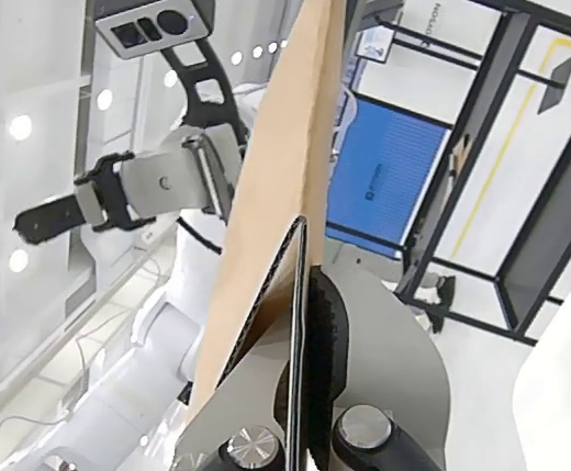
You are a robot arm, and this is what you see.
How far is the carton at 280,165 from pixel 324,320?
approximately 1.6 inches
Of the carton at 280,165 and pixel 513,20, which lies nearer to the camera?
the carton at 280,165
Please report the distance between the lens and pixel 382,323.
approximately 4.3 inches
